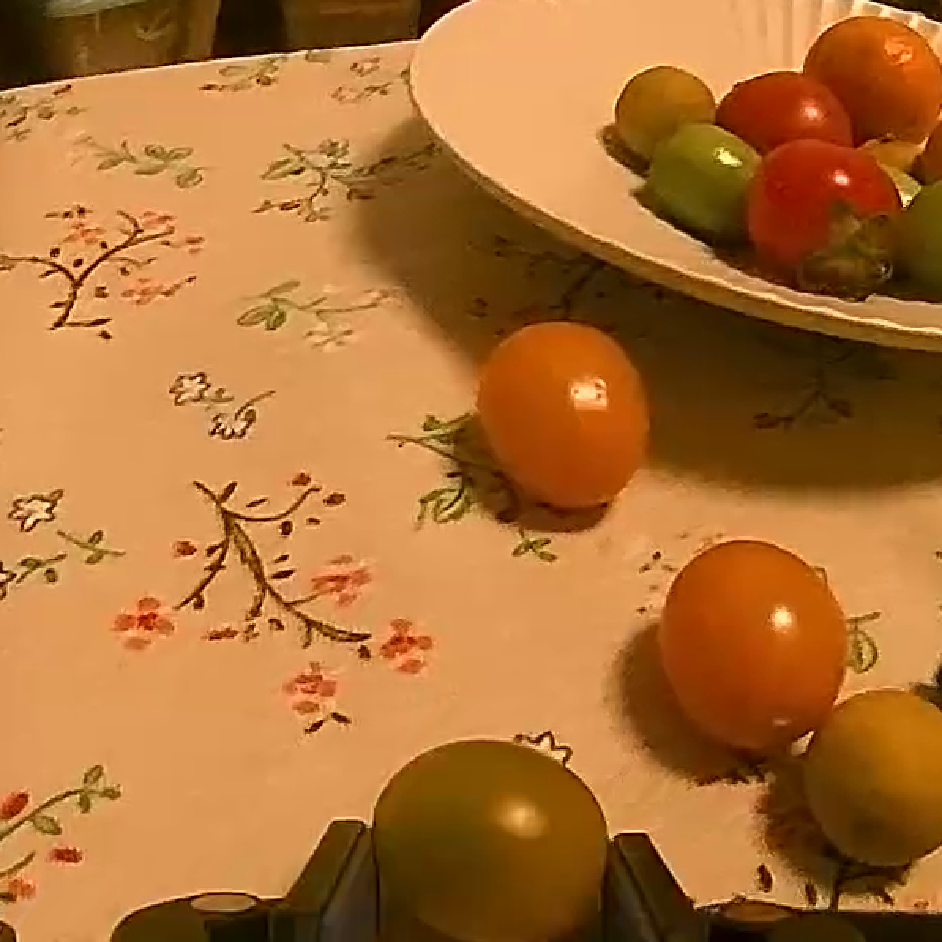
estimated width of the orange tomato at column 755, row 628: 0.030 metres
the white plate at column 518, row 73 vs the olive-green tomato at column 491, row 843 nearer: The olive-green tomato
